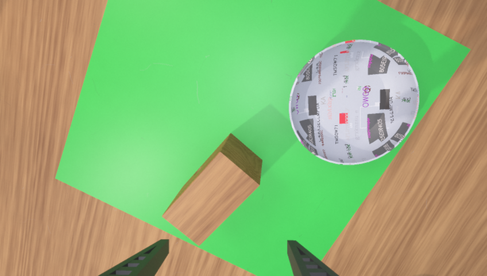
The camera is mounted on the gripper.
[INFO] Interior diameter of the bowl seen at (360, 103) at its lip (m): 0.084
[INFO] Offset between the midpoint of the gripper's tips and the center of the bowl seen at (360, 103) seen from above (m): 0.097
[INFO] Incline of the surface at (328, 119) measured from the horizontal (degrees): 0
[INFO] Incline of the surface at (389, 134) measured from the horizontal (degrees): 60
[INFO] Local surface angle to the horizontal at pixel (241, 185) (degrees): 0
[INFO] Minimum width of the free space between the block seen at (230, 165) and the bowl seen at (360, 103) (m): 0.038
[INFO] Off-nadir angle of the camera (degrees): 17
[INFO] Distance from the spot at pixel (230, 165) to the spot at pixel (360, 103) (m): 0.109
